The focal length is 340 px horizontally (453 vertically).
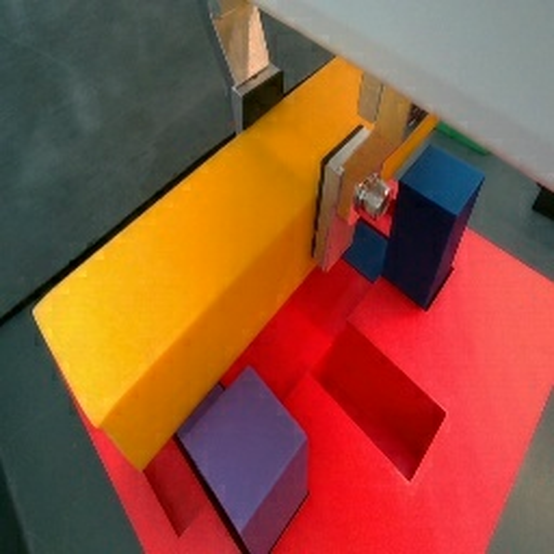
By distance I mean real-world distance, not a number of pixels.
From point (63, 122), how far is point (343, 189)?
298 millimetres

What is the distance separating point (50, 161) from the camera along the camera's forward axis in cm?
29.7

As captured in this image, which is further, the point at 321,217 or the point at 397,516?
the point at 397,516

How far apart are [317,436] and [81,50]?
326 millimetres

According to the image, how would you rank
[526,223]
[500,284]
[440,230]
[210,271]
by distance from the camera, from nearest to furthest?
[210,271], [440,230], [500,284], [526,223]

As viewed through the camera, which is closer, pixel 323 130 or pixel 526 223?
pixel 323 130

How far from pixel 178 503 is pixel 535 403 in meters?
0.179

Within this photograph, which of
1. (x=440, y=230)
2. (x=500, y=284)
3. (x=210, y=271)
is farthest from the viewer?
(x=500, y=284)

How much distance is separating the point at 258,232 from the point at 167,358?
0.129ft

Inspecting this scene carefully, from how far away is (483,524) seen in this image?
0.142 meters

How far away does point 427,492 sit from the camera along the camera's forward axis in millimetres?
150

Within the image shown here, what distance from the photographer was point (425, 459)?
15.6 cm

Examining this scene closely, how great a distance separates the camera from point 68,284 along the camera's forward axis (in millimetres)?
100

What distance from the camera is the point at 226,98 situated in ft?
1.237

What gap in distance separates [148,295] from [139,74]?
0.298 metres

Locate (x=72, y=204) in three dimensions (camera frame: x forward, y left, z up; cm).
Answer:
(30.5, 18.0, 5.1)

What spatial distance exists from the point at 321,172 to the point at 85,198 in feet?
0.903

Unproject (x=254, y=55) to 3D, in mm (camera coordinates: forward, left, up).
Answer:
(129, 6, 64)

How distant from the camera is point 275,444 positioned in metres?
0.111

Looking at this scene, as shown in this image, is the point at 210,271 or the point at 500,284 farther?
the point at 500,284

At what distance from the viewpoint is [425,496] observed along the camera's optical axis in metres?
0.149

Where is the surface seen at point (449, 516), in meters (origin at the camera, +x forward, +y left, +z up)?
(0.145, -0.077, -0.077)

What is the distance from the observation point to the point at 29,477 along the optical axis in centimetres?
21.8
